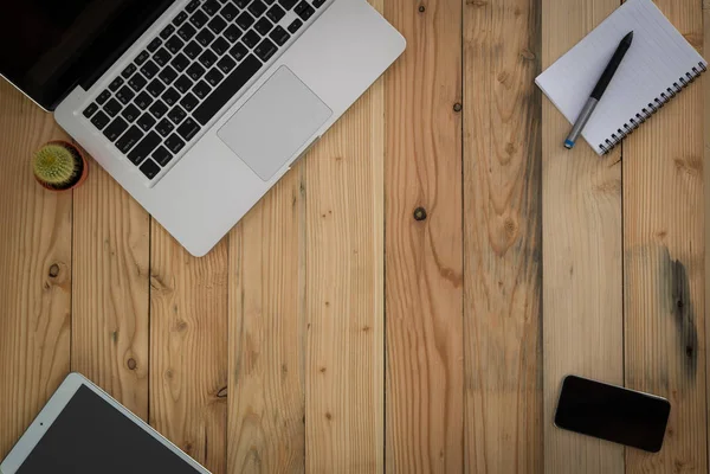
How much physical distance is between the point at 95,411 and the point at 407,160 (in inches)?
21.9

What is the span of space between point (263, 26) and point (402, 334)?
1.53 feet

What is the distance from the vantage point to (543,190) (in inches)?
34.9

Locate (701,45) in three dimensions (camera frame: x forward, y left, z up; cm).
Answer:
(88, -49, 27)

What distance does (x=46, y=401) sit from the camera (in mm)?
879

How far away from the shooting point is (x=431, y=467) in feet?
2.89

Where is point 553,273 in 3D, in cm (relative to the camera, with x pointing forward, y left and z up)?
(89, -28, -5)

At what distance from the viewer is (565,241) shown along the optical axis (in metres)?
0.88

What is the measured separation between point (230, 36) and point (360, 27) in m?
0.17

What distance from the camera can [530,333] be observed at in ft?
2.90

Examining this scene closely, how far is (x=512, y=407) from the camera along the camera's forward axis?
2.89ft

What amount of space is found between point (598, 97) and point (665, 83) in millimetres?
100

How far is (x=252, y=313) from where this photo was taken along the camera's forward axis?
89cm

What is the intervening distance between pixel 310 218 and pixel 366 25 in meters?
0.28

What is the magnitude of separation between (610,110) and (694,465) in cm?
51

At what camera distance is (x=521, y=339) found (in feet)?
2.90

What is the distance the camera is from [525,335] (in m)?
0.88

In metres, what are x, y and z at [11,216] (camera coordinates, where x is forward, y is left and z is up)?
(0.88, 0.49, 0.03)
